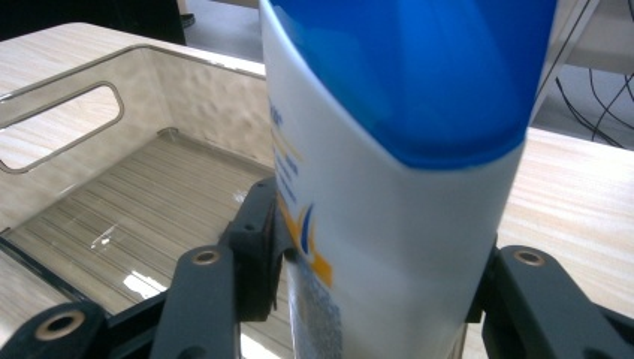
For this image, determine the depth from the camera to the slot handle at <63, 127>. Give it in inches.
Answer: 11.6in
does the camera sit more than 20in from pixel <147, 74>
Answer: No
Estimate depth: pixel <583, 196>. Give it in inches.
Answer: 9.6in
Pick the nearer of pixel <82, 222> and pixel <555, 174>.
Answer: Pixel <82, 222>
